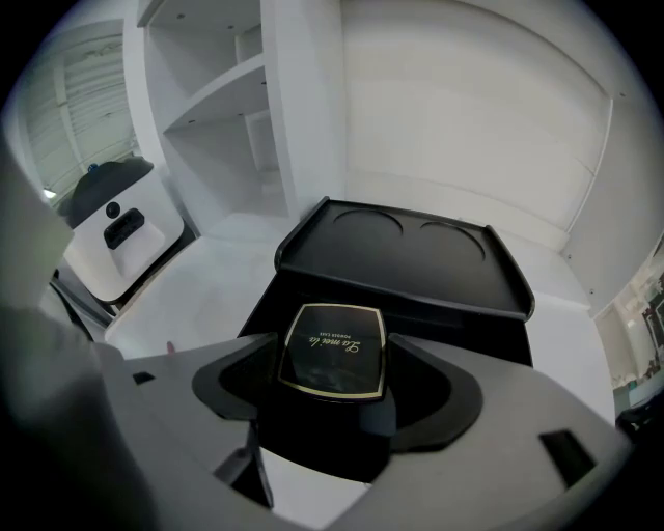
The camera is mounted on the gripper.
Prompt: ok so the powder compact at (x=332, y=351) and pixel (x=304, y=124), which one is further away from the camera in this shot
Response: Looks like pixel (x=304, y=124).

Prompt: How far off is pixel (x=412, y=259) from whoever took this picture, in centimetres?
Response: Depth: 13.8 cm.

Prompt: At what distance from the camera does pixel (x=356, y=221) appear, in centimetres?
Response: Roughly 18.7 cm.

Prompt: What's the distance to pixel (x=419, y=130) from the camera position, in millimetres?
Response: The camera is 233 mm from pixel (x=419, y=130).

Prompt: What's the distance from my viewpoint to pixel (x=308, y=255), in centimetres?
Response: Approximately 14.6 cm.

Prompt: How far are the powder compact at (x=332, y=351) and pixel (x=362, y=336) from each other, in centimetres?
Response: 2.3 cm

